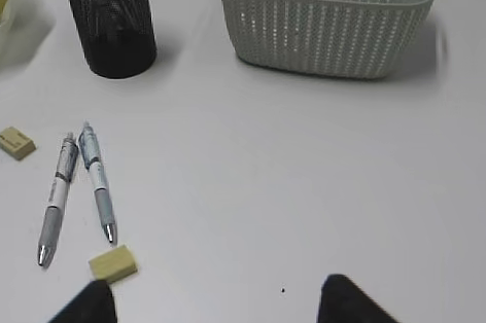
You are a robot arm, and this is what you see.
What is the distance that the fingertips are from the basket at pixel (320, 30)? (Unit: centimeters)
39.1
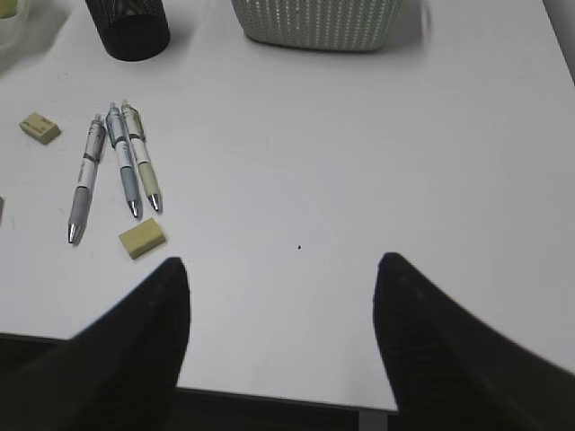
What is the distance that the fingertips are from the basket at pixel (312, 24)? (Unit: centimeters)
39.2
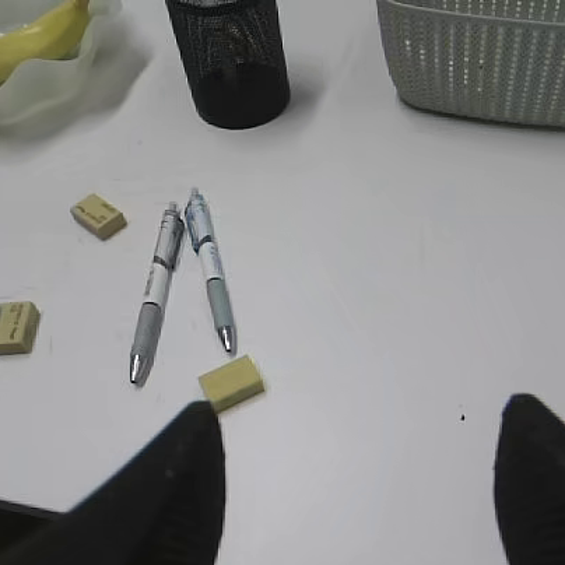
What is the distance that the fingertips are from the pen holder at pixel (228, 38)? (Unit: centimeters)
40.6
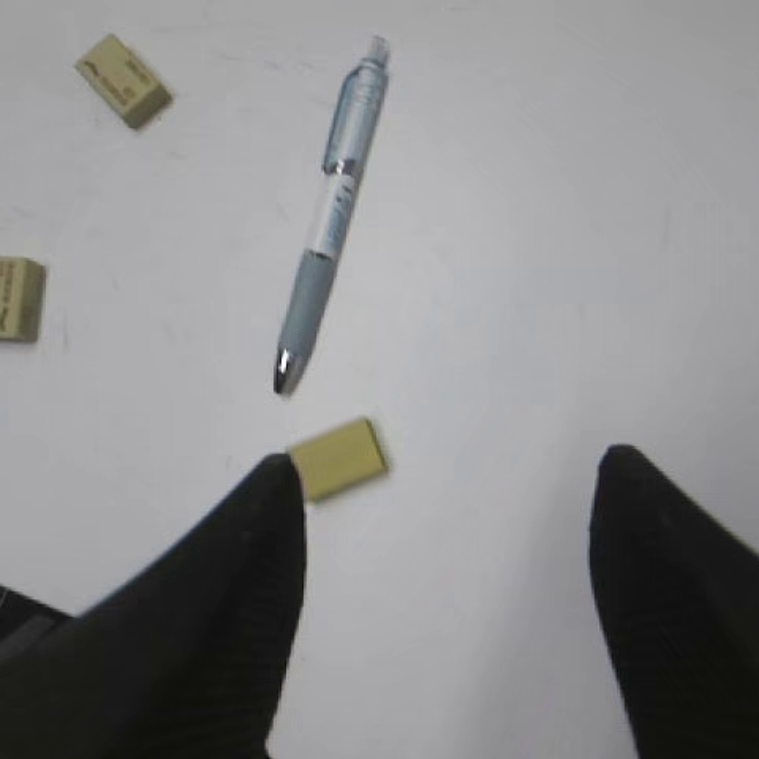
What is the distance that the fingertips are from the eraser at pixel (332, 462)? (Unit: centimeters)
15.0
